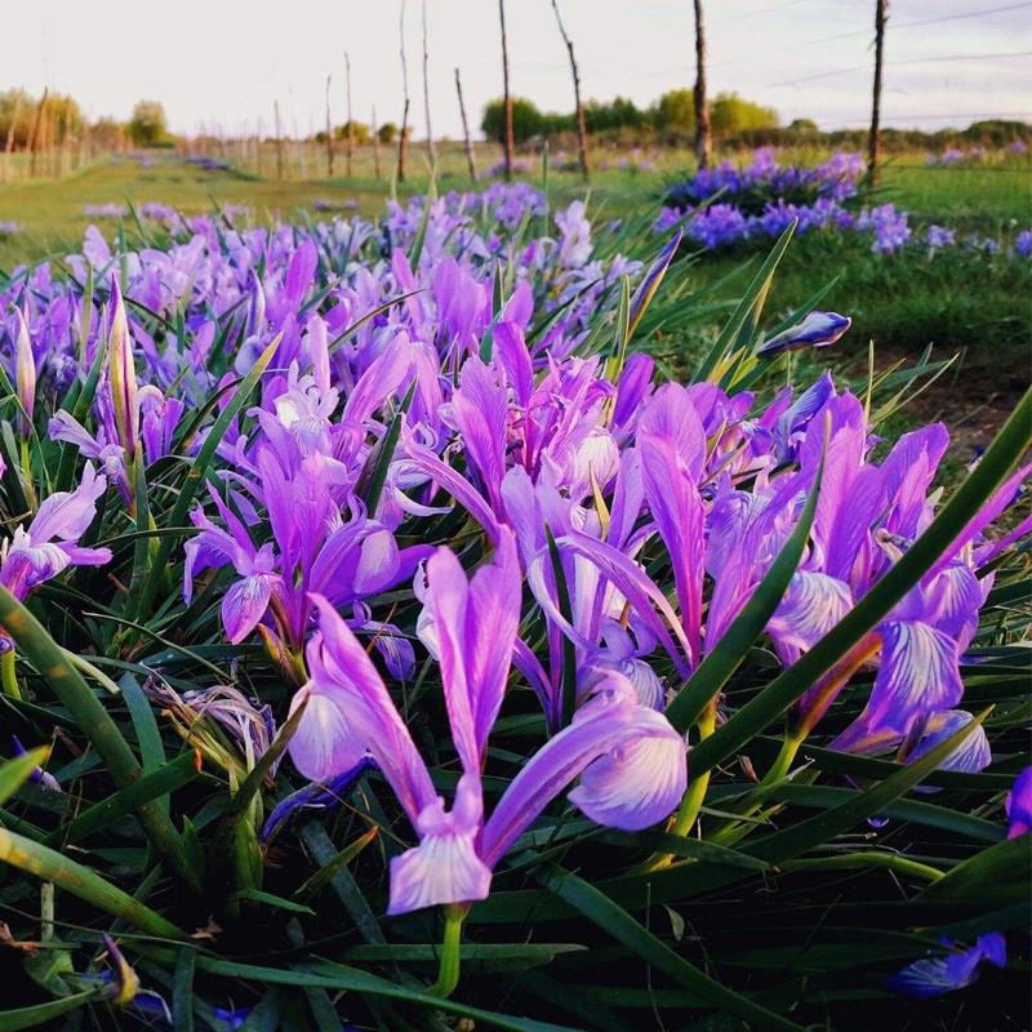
### How much jaw opening does the flower stem near x=686, y=800 require? Measure in centimetres. Format: JSON
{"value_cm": 0.4}

### How much jaw opening does the violet flower near x=472, y=699 require? Measure in centimetres. Format: JSON
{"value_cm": 7.3}

